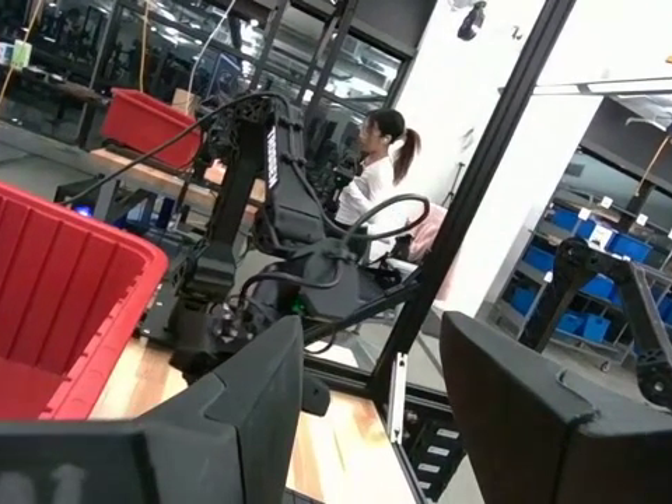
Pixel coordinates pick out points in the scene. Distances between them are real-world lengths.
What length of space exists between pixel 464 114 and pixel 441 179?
2.294 feet

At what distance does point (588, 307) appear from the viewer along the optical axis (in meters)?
5.37

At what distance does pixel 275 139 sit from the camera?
593 millimetres

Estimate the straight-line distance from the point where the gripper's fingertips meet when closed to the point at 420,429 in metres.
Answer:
0.87

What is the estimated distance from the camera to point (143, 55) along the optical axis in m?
4.10

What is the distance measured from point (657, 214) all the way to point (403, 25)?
3726 millimetres

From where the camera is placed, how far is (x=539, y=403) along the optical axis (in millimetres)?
64

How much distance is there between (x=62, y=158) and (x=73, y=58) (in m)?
0.92

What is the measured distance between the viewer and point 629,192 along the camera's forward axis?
211.87 inches

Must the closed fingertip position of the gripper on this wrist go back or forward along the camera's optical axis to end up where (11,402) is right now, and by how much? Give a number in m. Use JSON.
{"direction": "forward", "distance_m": 0.380}

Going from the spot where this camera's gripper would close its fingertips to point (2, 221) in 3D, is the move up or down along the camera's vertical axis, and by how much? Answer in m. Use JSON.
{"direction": "up", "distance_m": 0.053}

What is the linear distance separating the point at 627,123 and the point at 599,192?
0.85m

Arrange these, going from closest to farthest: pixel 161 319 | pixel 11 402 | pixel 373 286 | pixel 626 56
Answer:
pixel 11 402, pixel 161 319, pixel 373 286, pixel 626 56

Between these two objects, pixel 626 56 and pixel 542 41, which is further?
pixel 626 56

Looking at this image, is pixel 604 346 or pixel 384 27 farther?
pixel 604 346

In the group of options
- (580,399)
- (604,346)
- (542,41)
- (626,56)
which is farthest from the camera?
(604,346)

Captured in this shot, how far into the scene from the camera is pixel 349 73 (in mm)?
4925

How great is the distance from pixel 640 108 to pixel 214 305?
6125 millimetres

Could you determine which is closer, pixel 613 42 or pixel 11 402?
pixel 11 402

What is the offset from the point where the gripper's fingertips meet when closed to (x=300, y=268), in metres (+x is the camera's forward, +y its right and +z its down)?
(0.351, -0.046, -0.004)

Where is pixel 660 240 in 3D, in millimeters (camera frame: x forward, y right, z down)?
(5240, 3775, -138)

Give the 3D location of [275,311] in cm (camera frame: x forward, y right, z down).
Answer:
(49.1, -6.6, 6.4)

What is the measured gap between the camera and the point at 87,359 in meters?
0.32

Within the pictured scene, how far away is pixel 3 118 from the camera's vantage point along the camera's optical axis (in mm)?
4129

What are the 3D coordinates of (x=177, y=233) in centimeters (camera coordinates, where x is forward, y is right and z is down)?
(282.7, -99.4, -11.8)

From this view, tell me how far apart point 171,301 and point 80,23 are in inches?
169.59

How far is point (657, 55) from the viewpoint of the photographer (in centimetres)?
322.6
